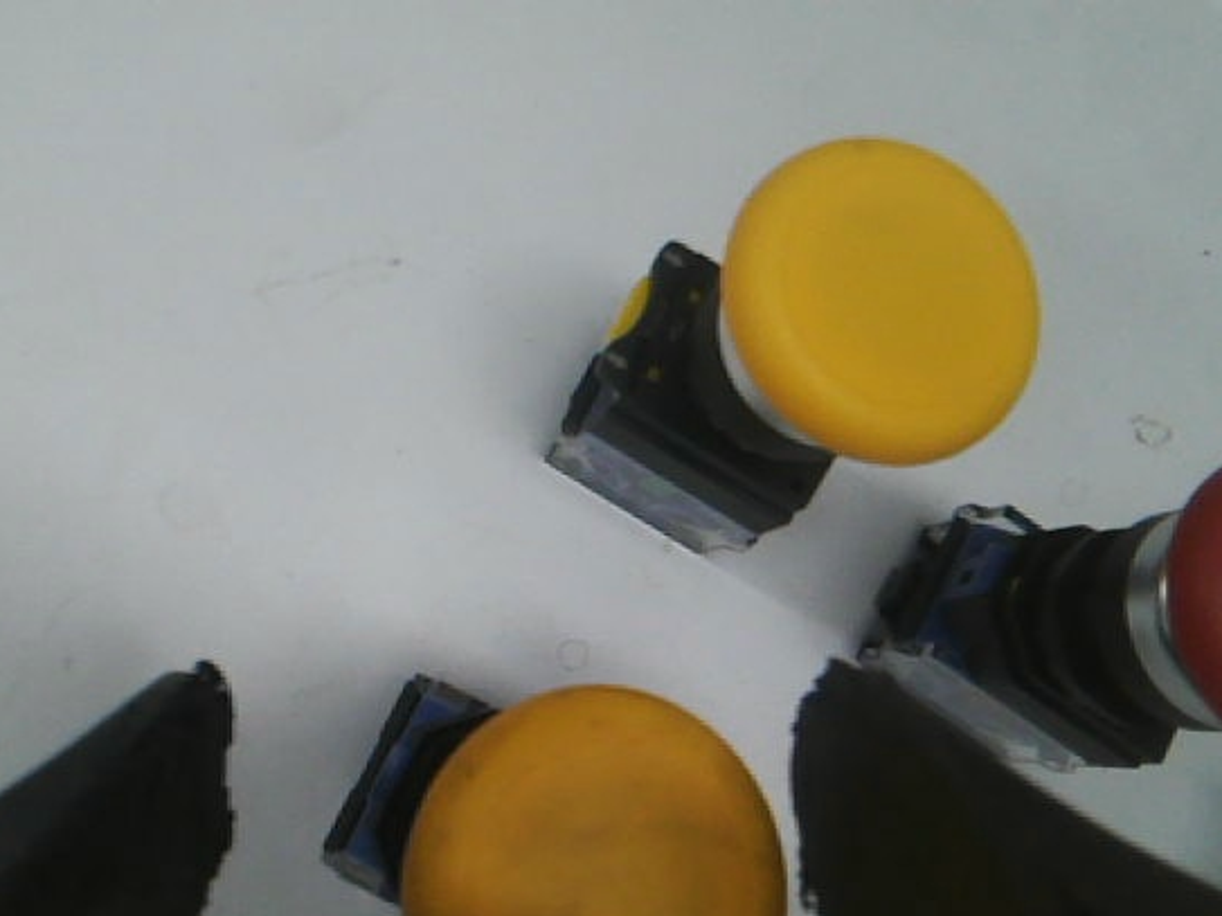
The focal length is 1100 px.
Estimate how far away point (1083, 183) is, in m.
0.230
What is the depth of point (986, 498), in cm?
21.1
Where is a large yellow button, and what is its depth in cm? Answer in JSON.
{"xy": [876, 282], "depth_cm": 12.4}
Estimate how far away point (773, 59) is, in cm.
21.7
